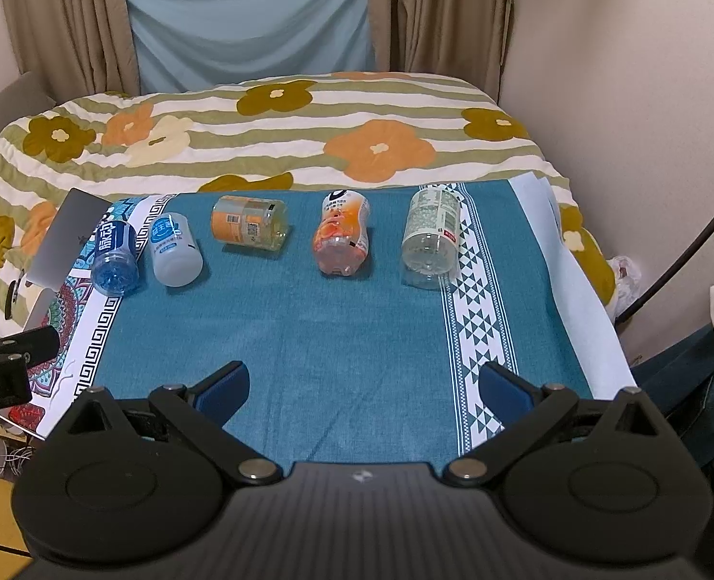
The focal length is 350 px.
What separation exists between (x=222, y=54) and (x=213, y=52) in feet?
0.143

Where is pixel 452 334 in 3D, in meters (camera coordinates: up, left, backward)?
(-0.047, -0.099, -0.363)

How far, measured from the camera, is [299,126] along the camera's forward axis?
38.19 inches

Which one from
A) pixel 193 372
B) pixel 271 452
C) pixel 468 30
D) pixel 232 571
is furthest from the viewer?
pixel 468 30

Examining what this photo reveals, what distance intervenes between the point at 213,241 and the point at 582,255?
2.062 ft

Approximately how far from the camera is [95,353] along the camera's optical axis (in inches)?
13.66

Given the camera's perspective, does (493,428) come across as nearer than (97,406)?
No

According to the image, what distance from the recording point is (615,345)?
270 mm

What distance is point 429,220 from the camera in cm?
37.6

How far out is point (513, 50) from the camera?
3.607 feet

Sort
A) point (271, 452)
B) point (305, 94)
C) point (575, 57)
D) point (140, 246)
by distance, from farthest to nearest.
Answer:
point (305, 94) → point (575, 57) → point (140, 246) → point (271, 452)

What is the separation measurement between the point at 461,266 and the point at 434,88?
1.029 meters

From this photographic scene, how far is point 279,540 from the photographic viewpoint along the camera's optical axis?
4.1 cm

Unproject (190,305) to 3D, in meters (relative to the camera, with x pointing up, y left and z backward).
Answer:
(-0.019, 0.195, -0.390)

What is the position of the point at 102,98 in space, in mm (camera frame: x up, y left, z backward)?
(857, 1162, -1140)

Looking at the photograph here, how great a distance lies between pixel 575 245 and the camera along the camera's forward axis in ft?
1.895

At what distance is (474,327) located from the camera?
0.367 m

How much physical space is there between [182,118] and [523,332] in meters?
1.207

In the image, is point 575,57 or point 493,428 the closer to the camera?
point 493,428

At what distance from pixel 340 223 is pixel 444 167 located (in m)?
0.564

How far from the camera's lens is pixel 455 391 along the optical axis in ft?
1.071

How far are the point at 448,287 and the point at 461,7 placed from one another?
4.624 feet

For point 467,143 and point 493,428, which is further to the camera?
point 467,143
